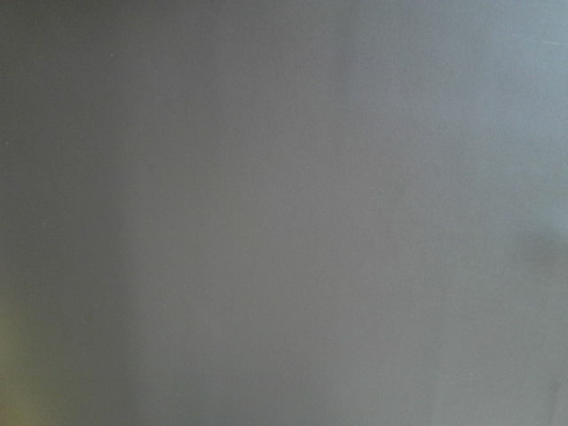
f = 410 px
the point at (431, 146) range from camera (cm): 35.3
line length the point at (283, 87) to the point at (431, 146) (cm): 13.7
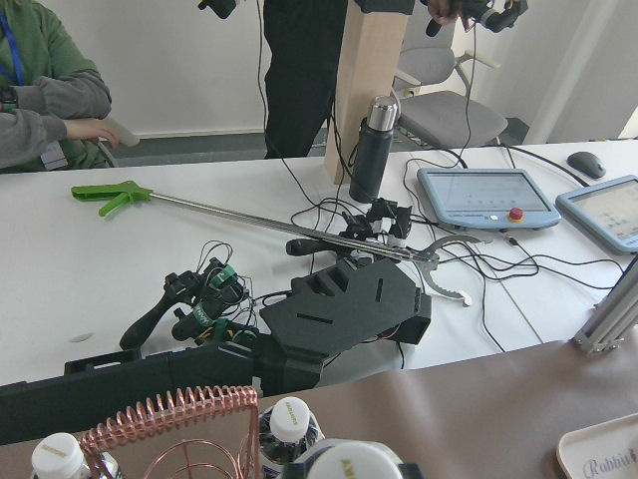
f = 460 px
the point at (584, 259) range from camera (cm): 103.2
line length the point at (1, 117) to the point at (409, 392) (cm): 105.1
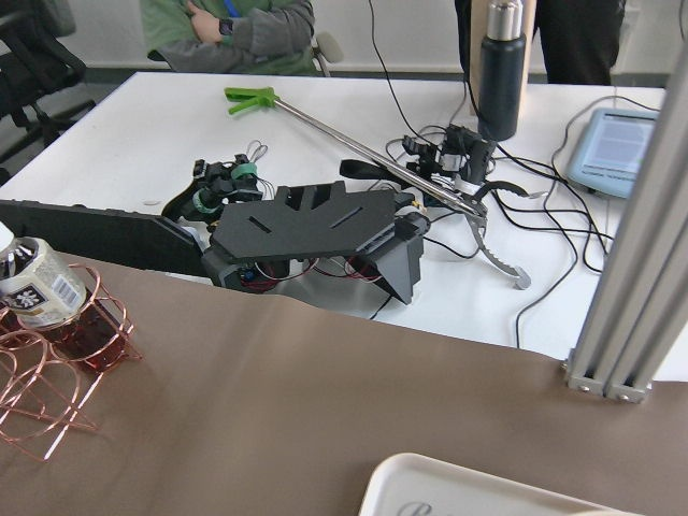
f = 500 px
the point at (398, 357) range from camera (cm): 52.5
line length the point at (5, 454) to the point at (509, 102) (cm): 86.1
